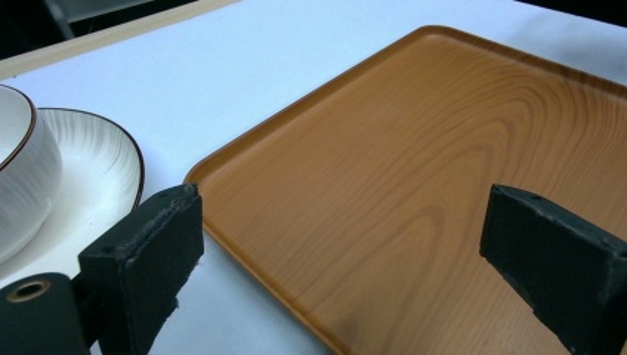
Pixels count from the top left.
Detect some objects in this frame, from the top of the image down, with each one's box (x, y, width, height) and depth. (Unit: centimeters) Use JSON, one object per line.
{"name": "brown wooden tray", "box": [186, 27, 441, 327], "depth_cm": 21.9}
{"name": "white bowl", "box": [0, 86, 62, 177], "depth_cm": 14.8}
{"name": "white plate", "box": [0, 108, 143, 179], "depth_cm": 21.9}

